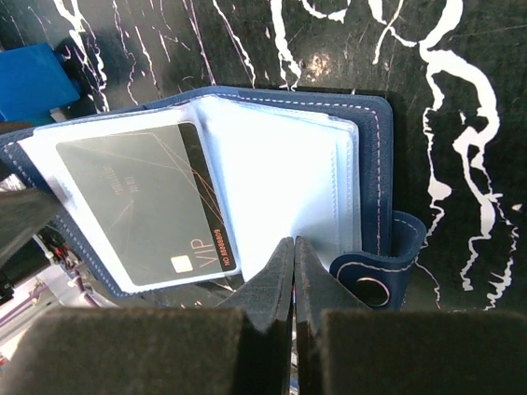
Does the blue toy brick located at (35, 87) sit sideways between the dark credit card located at (144, 183) and the image's left edge?
Answer:
Yes.
If the arm is centered on the dark credit card located at (144, 183) and needs to be centered on the blue toy brick located at (35, 87), does it move right or left in the camera view?
Answer:
Left.
If the items were numbered upward starting from the bottom of the picture, which of the dark credit card located at (144, 183) or the blue toy brick located at (35, 87) gets the smaller number?
Answer:
The dark credit card.
